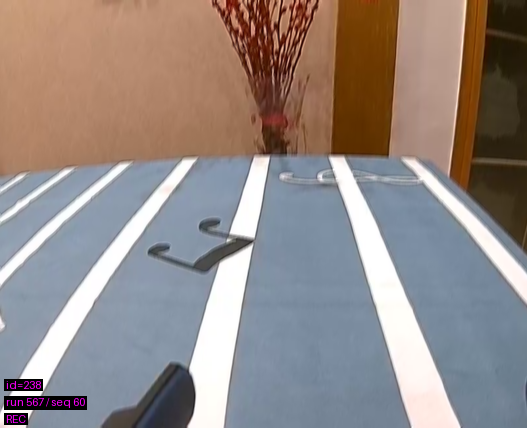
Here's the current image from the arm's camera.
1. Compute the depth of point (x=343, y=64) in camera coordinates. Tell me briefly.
101.8cm from the camera.
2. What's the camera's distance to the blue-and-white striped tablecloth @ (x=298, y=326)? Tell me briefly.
Roughly 28.0cm from the viewpoint.
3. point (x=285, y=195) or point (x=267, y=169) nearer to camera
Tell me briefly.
Point (x=285, y=195) sits closer.
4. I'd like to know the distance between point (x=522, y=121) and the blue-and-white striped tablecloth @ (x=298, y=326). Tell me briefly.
Somewhere around 147.9cm.
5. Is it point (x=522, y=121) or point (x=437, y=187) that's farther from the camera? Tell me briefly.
Point (x=522, y=121) is more distant.
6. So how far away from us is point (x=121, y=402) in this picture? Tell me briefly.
About 22.1cm.
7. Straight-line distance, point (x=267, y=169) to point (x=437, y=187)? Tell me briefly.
Looks like 26.1cm.
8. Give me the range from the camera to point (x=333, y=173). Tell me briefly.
I'd estimate 61.4cm.
